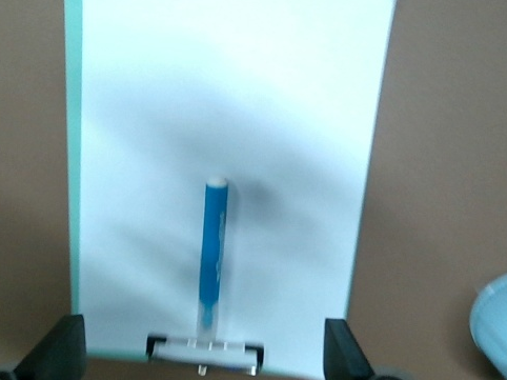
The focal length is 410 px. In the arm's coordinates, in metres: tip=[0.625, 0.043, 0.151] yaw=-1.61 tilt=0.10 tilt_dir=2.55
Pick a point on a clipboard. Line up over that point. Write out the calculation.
Clipboard: at (227, 157)
Going straight down, the gripper lands at: (228, 220)
Error right in the image ≈ -0.001 m
Error up in the image ≈ 0.048 m
Image right, in the arm's axes = (cos(yaw), sin(yaw)) = (cos(-1.61), sin(-1.61)) = (-0.039, -0.999)
Image up, in the arm's axes = (-sin(yaw), cos(yaw)) = (0.999, -0.039)
Move = error right × image right + error up × image up = -0.001 × (-0.039, -0.999) + 0.048 × (0.999, -0.039) = (0.048, -0.001) m
Goal = tip + move = (0.625, 0.043) + (0.048, -0.001) = (0.673, 0.042) m
Distance to move = √(0.048² + (-0.001)²) = 0.048 m
Lined up before the move (within 0.02 m)? 0.048 ≥ 0.02, so no
